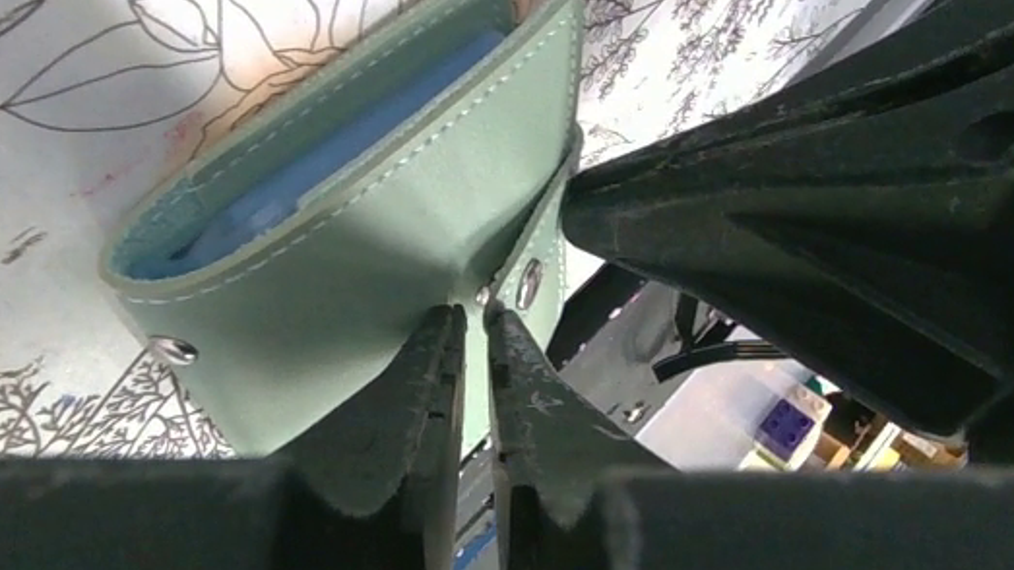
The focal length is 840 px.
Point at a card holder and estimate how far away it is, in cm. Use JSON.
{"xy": [410, 220], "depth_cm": 12.6}
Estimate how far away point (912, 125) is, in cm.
11.6
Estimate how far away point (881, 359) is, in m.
0.146
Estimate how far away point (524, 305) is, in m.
0.157
